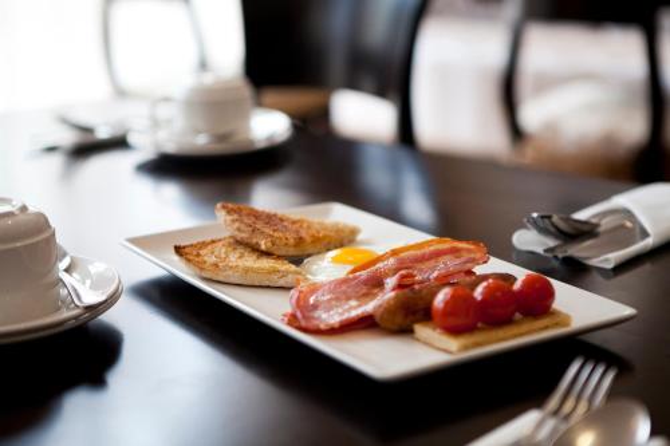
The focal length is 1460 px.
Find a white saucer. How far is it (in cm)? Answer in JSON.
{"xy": [217, 146], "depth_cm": 145.2}
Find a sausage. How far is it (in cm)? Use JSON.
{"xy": [421, 302], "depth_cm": 89.1}
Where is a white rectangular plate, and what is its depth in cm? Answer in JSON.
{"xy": [373, 340], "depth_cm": 88.5}
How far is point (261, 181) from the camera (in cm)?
137.7
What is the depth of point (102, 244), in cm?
113.9
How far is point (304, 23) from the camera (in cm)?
199.3
